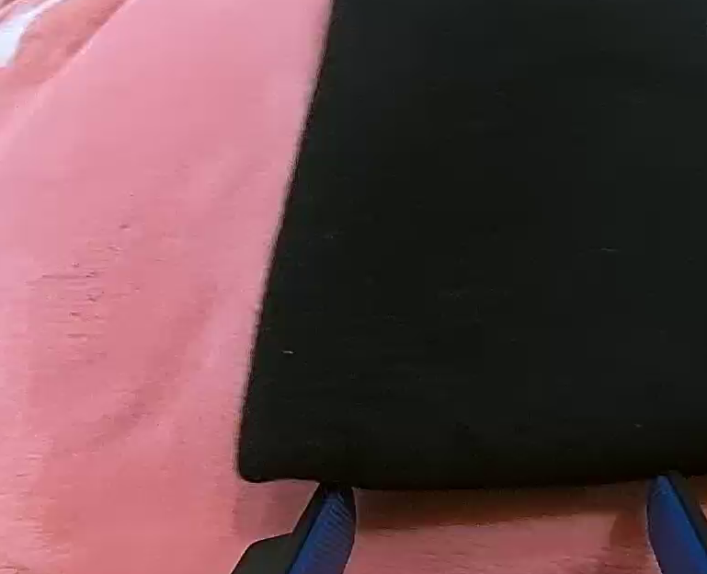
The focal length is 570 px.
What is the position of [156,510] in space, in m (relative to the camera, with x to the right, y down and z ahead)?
(-0.053, 0.054, 0.132)

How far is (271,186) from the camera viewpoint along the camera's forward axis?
0.179 meters

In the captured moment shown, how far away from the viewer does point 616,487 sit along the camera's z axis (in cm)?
11.4

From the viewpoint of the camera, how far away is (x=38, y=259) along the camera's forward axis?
0.194m

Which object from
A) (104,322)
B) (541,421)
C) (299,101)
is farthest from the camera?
(299,101)

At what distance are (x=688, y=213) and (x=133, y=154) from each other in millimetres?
191

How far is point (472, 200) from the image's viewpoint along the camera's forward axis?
5.31 inches

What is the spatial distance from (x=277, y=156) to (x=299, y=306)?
7.7 cm

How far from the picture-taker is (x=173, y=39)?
0.256m

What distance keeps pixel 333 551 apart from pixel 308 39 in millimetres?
197

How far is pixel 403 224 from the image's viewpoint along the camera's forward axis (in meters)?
0.134

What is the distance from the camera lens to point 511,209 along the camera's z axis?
0.132 m

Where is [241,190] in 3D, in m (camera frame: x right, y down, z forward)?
(-0.037, -0.031, 0.181)

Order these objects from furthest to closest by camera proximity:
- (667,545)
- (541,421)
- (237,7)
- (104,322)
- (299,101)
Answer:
(237,7) > (299,101) > (104,322) > (541,421) > (667,545)

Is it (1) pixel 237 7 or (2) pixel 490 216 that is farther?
(1) pixel 237 7

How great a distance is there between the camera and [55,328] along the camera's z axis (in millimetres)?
173

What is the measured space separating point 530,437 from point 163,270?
0.393 ft

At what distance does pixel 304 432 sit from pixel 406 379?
0.077 feet

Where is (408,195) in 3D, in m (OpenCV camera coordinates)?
(0.013, -0.022, 0.138)

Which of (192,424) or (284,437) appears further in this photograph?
(192,424)

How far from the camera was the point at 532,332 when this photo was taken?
0.117 metres

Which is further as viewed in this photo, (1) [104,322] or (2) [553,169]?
(1) [104,322]
